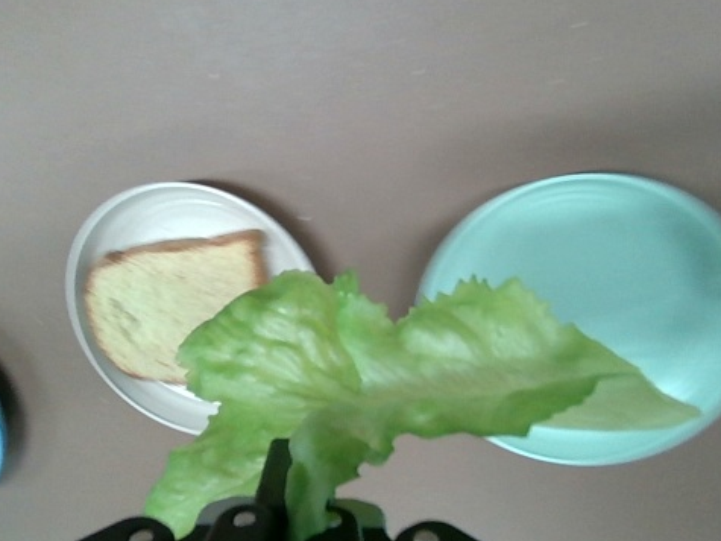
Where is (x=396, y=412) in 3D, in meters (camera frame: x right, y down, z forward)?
(0.009, 0.036, 0.148)

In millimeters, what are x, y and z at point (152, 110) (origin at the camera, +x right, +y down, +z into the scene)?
(-145, -111, 402)

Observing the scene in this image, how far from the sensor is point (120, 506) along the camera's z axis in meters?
0.534

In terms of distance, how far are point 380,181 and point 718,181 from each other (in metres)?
0.203

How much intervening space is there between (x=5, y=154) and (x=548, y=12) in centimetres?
39.5

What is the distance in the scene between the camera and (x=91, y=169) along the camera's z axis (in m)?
0.425

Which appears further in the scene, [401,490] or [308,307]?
[401,490]

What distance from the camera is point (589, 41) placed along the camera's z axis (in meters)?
0.339

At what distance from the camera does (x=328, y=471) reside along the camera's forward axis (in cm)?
13.1

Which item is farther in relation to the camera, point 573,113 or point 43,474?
point 43,474

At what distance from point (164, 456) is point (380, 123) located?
0.338 m

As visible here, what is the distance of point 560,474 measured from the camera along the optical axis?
1.439 ft

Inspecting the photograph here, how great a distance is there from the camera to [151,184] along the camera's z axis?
16.53 inches

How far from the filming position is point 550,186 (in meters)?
0.350

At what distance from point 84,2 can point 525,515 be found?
1.606 ft

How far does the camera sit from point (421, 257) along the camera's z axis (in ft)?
1.314

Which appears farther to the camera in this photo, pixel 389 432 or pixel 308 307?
pixel 308 307

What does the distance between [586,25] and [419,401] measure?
0.277 metres

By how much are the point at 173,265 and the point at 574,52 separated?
0.963 ft

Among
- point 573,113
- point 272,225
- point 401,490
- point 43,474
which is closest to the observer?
point 573,113

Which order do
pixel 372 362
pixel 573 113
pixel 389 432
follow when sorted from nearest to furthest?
pixel 389 432, pixel 372 362, pixel 573 113

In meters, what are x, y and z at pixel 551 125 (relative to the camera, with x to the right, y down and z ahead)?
(0.116, -0.088, 0.358)

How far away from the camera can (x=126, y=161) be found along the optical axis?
0.418 metres
